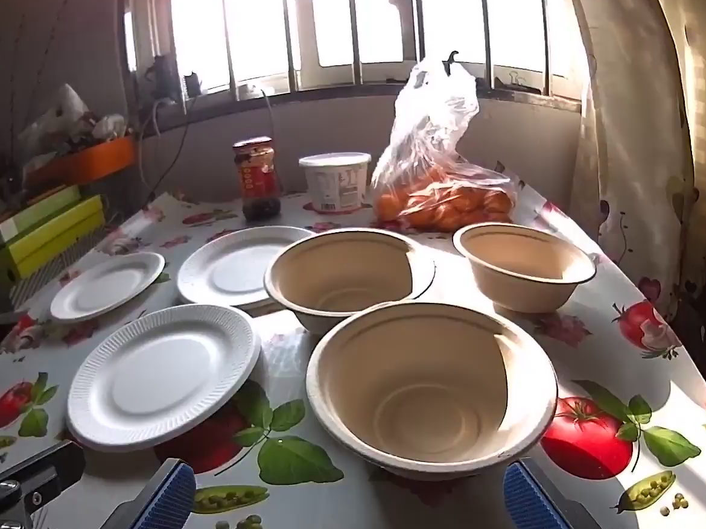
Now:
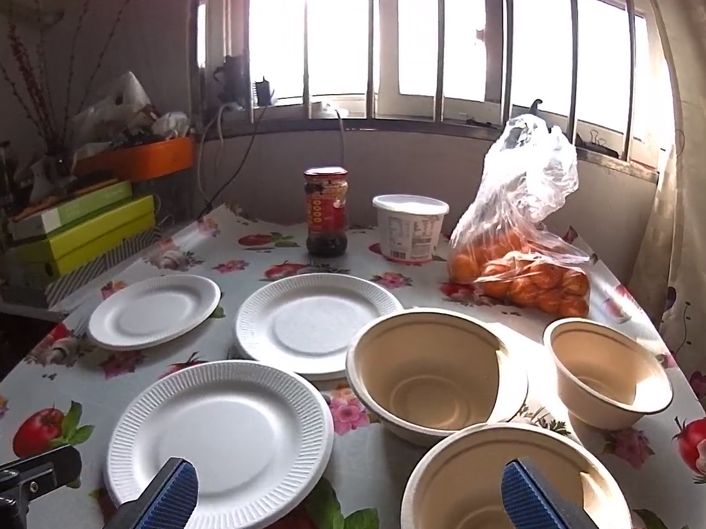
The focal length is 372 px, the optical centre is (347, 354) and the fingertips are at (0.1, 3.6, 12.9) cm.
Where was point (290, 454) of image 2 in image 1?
[223, 367]
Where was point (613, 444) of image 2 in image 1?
[545, 327]
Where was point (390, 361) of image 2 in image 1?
[310, 279]
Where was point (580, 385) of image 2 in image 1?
[492, 269]
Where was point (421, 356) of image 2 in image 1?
[340, 272]
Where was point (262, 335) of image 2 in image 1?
[201, 284]
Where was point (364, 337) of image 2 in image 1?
[280, 259]
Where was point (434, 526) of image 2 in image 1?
[352, 397]
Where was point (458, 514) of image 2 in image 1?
[378, 390]
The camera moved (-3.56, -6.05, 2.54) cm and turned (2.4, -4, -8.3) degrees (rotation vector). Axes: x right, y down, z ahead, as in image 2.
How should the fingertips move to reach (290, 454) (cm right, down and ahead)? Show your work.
In image 1: (223, 367)
Lens distortion: small
Without the rotation = (223, 367) rotated by (-2.4, 4, 8.3) degrees = (249, 366)
Disparity in y = 366 − 454 = -88 px
Pixels from centre = 366 − 354 = 12 px
Depth = (focal length × move down − pixels from centre × move ahead) ÷ disparity = (372 × (-6.05) − 12 × 2.54) ÷ (-88) = (-2250.6 − 30.48) ÷ (-88) = -2281.08 ÷ (-88) = 25.9 cm
Right of the camera ≈ -4.1 cm
Down from the camera ≈ 7.2 cm
From the fingertips = (right, down, depth) − fingertips = (-4.1, 7.2, 25.9) − (0.1, 3.6, 12.9) = (-4.2, 3.6, 13.0) cm
Would closing now pinch that exact spot? no
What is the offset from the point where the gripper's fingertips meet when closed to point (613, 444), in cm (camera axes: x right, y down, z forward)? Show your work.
In image 1: (545, 327)
Lens distortion: too large to triangulate
Depth by eye ≈ 24.6 cm
Right of the camera ≈ 22.4 cm
Down from the camera ≈ 7.6 cm
From the fingertips = (right, down, depth) − fingertips = (22.4, 7.6, 24.6) − (0.1, 3.6, 12.9) = (22.3, 4.0, 11.7) cm
Would closing now pinch that exact spot? no
